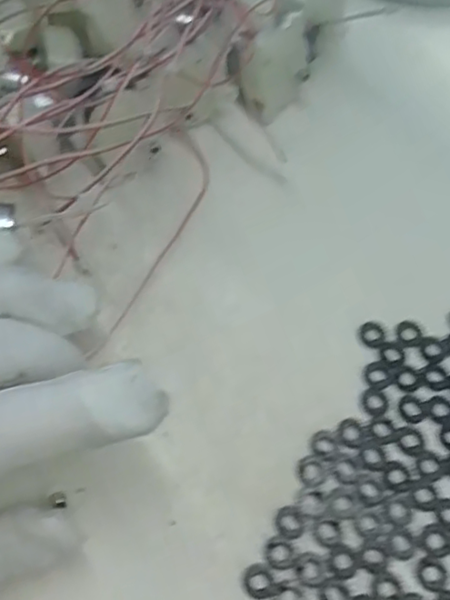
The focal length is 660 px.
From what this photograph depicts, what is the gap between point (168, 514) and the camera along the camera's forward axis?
22.1 cm

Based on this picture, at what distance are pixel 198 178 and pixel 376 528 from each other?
0.15m

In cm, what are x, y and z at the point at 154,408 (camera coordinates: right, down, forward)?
(-2.1, 3.1, 19.1)

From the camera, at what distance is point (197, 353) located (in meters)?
0.25

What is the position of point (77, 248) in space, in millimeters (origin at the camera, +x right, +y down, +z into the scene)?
(-58, -20, 259)

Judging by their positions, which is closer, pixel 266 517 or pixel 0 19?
pixel 266 517

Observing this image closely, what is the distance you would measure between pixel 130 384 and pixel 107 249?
0.09 meters

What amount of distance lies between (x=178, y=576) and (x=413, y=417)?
0.320ft

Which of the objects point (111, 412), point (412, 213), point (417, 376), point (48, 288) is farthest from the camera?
point (412, 213)

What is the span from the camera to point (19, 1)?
0.839 feet

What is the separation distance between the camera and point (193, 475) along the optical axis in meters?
0.23

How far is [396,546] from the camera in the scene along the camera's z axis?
22.0cm

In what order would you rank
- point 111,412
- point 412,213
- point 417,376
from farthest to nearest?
point 412,213, point 417,376, point 111,412

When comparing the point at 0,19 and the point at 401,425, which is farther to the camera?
the point at 0,19

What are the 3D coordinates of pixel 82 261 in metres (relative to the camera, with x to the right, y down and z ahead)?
(-0.057, -0.015, 0.261)

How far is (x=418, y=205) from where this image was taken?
0.909 ft

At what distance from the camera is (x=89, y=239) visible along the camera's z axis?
10.30 inches

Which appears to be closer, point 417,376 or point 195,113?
point 417,376

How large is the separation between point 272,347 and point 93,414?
8.7 centimetres

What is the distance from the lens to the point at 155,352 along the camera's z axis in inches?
9.72

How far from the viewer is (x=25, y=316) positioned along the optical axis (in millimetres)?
215

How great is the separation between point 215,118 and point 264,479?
157 mm
